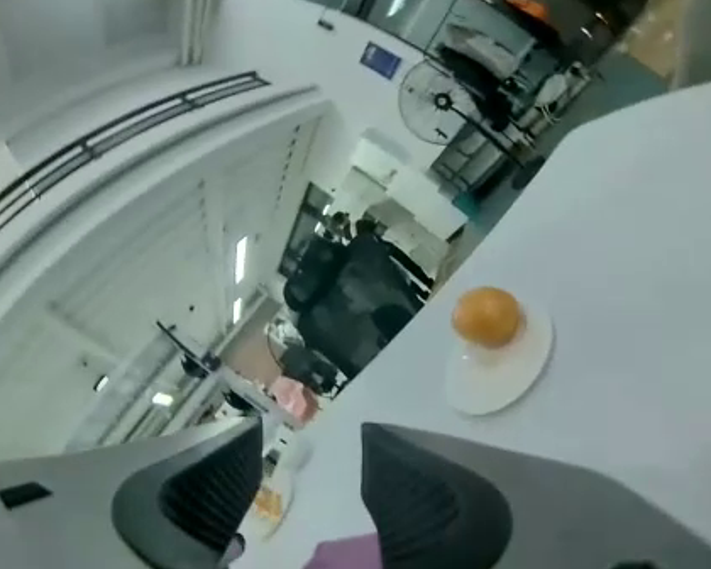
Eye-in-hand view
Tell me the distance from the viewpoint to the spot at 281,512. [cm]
42.3 cm.
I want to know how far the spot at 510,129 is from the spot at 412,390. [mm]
About 3263 mm apart.
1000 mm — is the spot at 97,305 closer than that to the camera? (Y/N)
N
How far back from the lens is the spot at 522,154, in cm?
249.3 cm from the camera.
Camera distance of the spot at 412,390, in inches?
16.0 in or so.
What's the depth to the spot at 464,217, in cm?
Depth: 312.4 cm.
